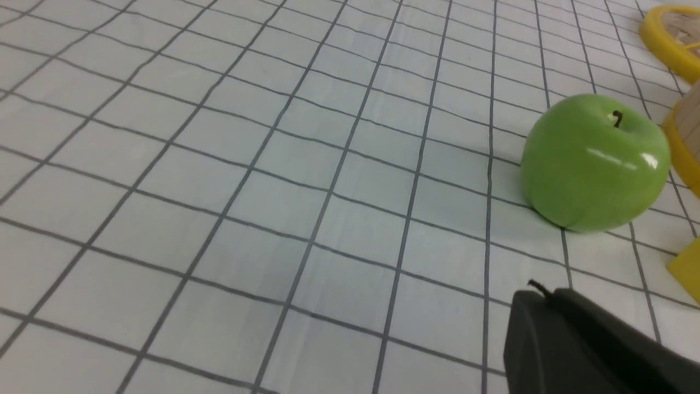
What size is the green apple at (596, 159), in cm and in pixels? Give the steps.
Actual span ≈ 7.7 cm
Edge pixels: (560, 225), (626, 106)
Span in the image = √((626 - 560)² + (225 - 106)²) = 136 px
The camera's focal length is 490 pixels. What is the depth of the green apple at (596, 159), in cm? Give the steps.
Depth = focal length × actual span / span in the image = 490 × 7.7 / 136 = 27.7 cm
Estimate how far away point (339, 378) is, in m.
0.213
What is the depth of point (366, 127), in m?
0.337
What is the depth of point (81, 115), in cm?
28.7
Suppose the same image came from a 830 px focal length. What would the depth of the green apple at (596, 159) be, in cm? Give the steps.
Depth = focal length × actual span / span in the image = 830 × 7.7 / 136 = 47.0 cm
